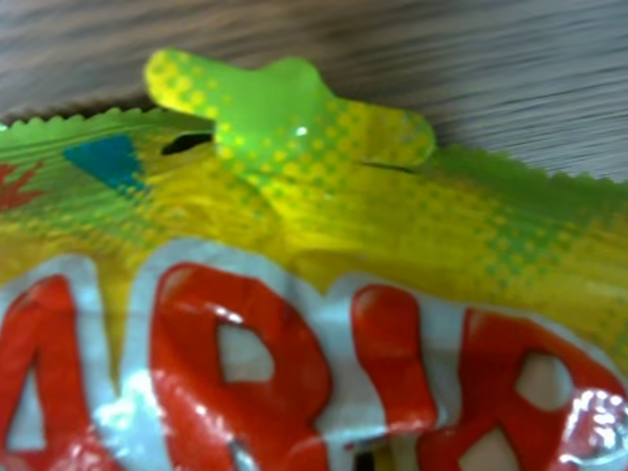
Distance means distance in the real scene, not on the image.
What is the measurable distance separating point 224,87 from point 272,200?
0.022m

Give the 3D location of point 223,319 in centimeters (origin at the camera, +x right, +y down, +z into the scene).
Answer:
(-1.3, 1.2, 6.1)

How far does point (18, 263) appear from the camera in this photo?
2.58 inches

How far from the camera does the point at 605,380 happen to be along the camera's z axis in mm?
58

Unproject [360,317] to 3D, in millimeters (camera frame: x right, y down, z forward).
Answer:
(7, 12, 60)

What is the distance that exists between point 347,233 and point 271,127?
0.89 inches

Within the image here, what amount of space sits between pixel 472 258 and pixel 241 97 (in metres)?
0.047

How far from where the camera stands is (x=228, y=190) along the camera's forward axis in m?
0.071

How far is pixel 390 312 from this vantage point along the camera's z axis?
2.37 inches

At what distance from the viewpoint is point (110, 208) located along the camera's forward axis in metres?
0.070

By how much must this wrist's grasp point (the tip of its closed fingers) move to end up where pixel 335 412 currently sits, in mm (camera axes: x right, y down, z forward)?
(2, -11, -40)

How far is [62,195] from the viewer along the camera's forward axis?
0.072m

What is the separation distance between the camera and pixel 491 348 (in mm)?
60

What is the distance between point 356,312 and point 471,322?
1.7 centimetres

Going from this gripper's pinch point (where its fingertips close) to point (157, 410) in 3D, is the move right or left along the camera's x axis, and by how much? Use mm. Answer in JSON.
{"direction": "left", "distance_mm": 21}

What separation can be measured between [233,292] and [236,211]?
0.014 m

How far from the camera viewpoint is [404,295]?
0.062 metres

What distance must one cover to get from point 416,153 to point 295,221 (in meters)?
0.029

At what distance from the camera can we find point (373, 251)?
6.6 cm

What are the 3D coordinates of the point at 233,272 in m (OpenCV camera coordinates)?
(-0.012, 0.006, 0.063)

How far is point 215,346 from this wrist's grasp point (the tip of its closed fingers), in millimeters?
43
